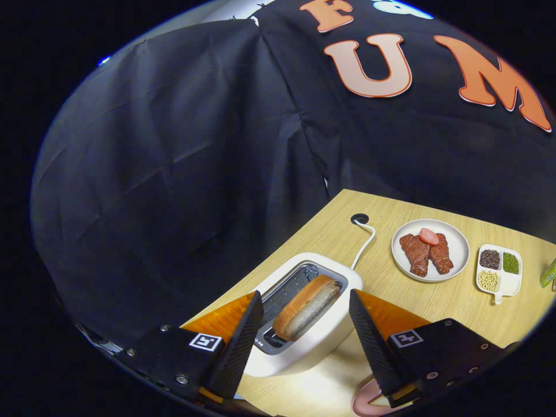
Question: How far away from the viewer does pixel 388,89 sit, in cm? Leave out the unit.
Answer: 41.9

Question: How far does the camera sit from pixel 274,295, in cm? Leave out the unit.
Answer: 21.6

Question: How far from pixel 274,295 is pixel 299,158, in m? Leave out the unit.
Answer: 0.802

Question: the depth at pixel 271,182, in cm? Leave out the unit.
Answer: 89.9

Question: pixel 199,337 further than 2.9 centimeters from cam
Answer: Yes.

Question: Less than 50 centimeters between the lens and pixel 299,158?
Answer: No.

